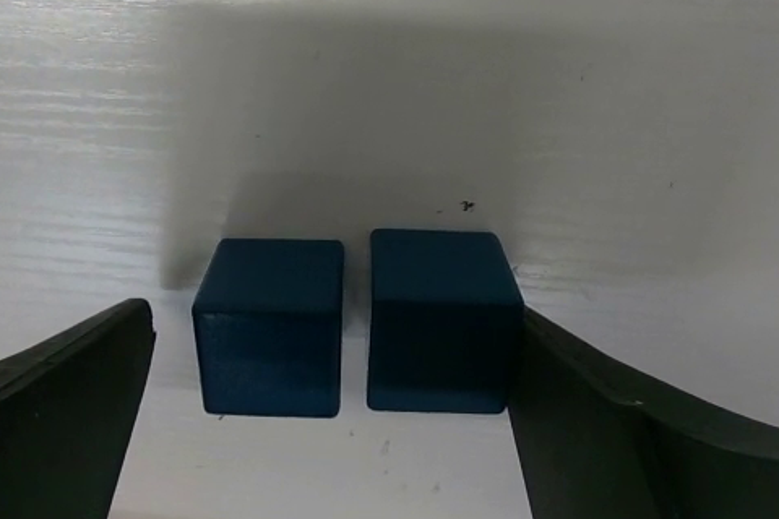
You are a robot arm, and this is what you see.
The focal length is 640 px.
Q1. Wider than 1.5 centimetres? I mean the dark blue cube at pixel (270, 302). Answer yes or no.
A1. yes

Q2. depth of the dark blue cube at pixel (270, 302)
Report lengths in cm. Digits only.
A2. 12.5

